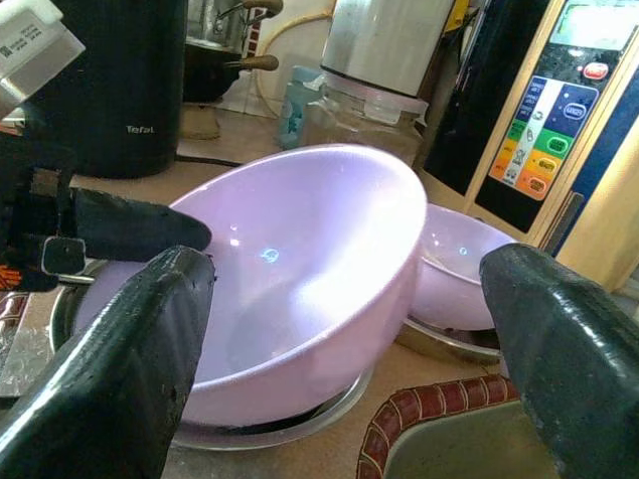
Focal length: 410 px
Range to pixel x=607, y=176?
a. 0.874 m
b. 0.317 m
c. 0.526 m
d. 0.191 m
b.

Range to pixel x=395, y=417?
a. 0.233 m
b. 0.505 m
a.

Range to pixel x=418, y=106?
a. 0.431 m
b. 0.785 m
a.

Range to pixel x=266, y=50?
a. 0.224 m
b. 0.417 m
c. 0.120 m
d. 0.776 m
d.

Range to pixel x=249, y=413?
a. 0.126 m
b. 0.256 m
a.

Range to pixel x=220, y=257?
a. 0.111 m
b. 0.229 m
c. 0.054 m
b.

